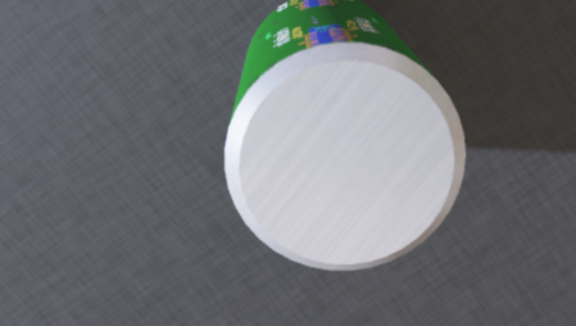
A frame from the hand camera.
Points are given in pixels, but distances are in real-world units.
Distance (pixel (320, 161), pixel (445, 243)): 16 cm
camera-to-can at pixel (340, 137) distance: 19 cm
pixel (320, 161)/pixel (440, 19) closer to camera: pixel (320, 161)
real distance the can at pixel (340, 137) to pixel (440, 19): 13 cm
